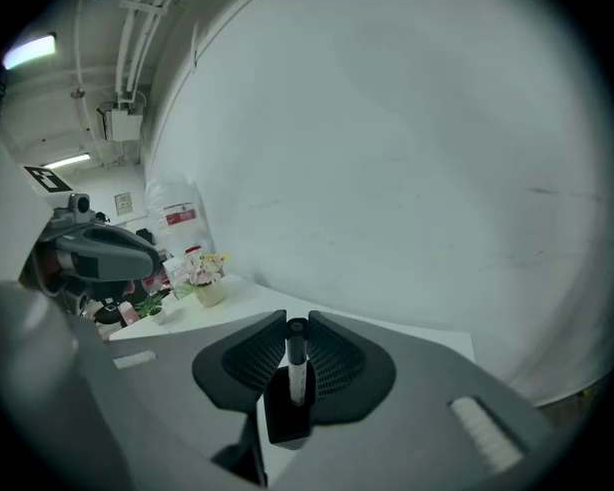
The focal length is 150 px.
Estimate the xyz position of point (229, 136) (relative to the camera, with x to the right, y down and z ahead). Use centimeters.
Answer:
(-30.5, -42.9, 47.0)

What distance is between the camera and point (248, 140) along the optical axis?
0.429 meters

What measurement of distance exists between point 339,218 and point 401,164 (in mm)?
181

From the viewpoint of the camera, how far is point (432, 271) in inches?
10.94

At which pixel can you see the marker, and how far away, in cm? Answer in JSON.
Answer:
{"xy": [297, 371], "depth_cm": 11.5}

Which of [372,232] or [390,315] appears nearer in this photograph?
[372,232]

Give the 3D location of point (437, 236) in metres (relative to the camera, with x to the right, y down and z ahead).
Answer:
(0.267, -0.017, 0.253)

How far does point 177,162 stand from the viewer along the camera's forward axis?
843 millimetres

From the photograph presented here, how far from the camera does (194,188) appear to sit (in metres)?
0.728

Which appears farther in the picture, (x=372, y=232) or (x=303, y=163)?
(x=303, y=163)

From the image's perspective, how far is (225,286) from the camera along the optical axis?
0.583 metres

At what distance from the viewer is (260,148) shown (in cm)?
41.6

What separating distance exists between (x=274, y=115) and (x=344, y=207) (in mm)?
346

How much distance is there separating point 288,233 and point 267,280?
0.258 meters

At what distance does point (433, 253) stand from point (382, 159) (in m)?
0.225

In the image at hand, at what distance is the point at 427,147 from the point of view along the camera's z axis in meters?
0.209

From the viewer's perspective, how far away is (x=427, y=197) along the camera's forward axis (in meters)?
0.243

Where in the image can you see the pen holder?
[287, 423]

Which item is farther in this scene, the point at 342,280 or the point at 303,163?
the point at 342,280
